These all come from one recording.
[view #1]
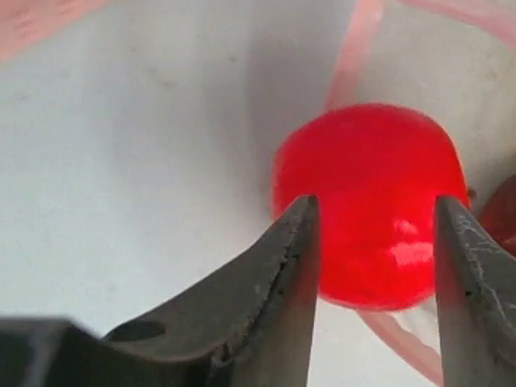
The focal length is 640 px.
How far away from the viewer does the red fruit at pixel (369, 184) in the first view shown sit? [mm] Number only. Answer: 183
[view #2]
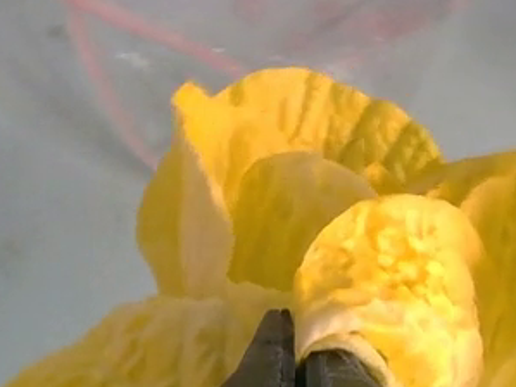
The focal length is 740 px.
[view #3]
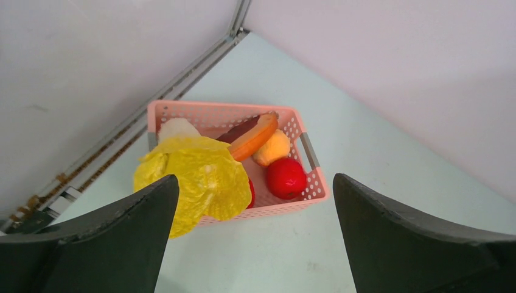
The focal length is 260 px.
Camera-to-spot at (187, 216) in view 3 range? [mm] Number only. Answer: 327
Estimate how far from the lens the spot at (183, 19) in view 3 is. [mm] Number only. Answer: 512
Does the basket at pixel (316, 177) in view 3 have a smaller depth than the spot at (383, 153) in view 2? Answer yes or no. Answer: No.
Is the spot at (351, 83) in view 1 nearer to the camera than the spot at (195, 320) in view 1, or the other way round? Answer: spot at (195, 320) in view 1
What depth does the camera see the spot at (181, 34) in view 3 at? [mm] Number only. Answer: 542
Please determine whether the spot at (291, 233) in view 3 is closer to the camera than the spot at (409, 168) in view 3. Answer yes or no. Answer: Yes.
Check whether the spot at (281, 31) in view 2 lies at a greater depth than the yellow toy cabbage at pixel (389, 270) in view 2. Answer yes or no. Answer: Yes.
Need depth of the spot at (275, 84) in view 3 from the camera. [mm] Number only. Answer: 709
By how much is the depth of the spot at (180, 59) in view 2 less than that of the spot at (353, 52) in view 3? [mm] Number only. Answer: 238
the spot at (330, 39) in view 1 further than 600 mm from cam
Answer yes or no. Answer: No.
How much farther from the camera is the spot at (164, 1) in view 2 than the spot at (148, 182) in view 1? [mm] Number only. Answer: 232
